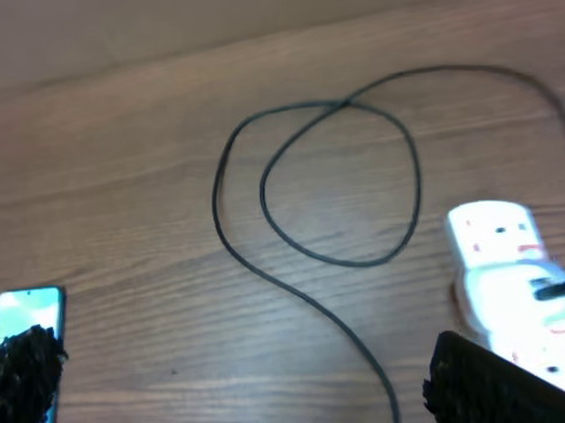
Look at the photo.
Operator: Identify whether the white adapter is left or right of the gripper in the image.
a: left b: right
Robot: b
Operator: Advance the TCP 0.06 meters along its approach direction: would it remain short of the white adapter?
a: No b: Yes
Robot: b
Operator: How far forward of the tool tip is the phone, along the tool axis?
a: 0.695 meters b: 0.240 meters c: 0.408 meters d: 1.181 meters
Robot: b
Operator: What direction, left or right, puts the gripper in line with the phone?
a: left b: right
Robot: a
